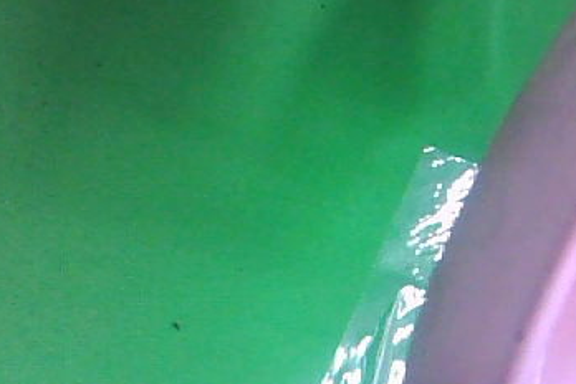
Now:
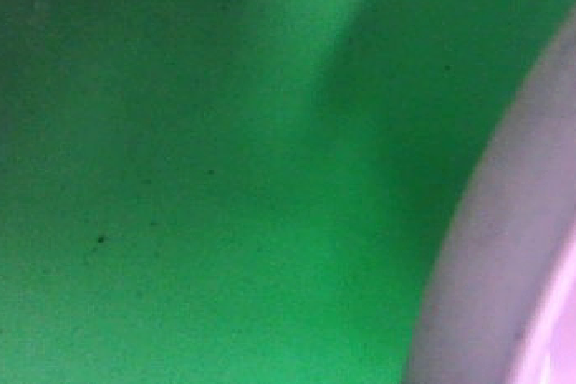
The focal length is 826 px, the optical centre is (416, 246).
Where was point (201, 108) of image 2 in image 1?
[82, 1]
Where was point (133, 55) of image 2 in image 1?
out of view
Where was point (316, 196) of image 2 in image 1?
[192, 98]
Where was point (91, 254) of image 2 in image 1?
out of view
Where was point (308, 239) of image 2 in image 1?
[185, 137]
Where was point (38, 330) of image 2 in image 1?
out of view
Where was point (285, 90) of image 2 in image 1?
out of view
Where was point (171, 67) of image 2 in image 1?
out of view
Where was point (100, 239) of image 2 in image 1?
out of view
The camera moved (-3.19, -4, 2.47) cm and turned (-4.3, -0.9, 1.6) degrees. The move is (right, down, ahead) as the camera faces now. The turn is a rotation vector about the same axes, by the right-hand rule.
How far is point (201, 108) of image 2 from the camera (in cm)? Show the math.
In image 1: (82, 1)
Lens distortion: small
Corrected for the turn = (82, 1) rotated by (4.3, 0.9, -1.6) degrees = (81, -57)
Shift in y = -57 - 108 = -165 px
Pixels from centre = -57 - 246 = -303 px
Depth = (focal length × move down - pixels from centre × move ahead) / shift = (826 × (-4) - (-303) × 2.47) / (-165) = (-3304 - (-748.41)) / (-165) = -2555.59 / (-165) = 15.5 cm
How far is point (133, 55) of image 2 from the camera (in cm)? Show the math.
In image 1: out of view, so can't triangulate
Estimated depth ≈ 14.6 cm
